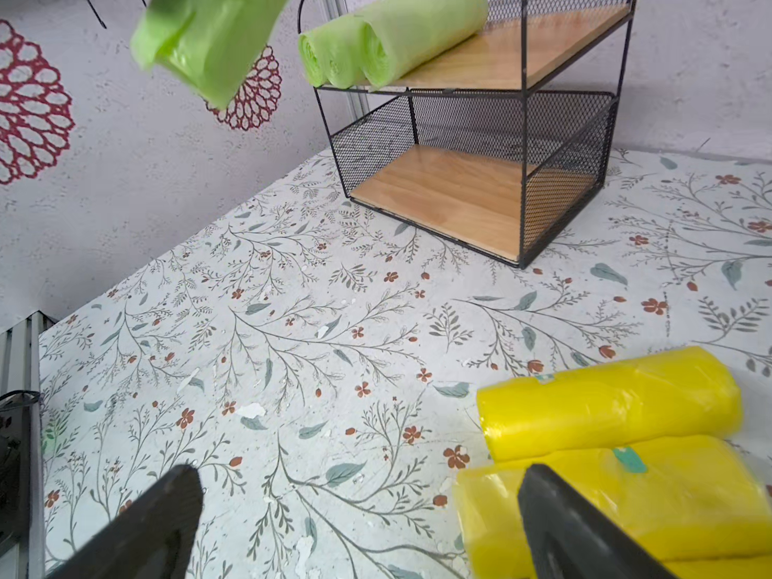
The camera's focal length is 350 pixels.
1. If the goal is to move the gripper away from the green roll at (417,25), is the correct sideways direction left or right?
left
2. To get to the outermost yellow roll at (672,393), does the green roll at (417,25) need to travel up or down in the frame?
down
3. State whether the outermost yellow roll at (672,393) lies to the right or left of the green roll at (417,25) as seen in the image.
right
4. Would getting the outermost yellow roll at (672,393) to the green roll at (417,25) involve moving it closer to the camera or farther from the camera?
farther
